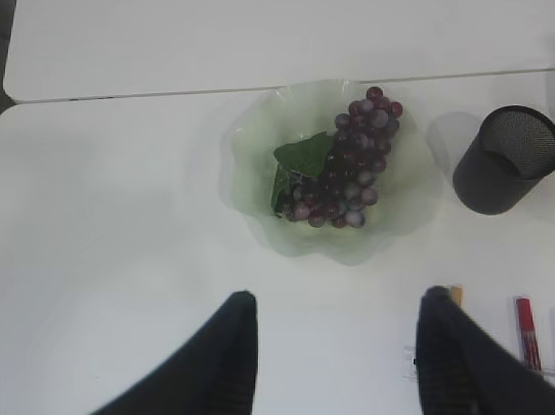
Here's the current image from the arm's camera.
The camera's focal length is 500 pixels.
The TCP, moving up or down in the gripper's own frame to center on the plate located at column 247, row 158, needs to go 8.9 centimeters down.
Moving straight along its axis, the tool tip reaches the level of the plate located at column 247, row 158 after 42.0 centimeters.
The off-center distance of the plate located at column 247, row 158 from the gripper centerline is 9.3 centimeters left.
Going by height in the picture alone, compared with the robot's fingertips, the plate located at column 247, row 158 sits higher.
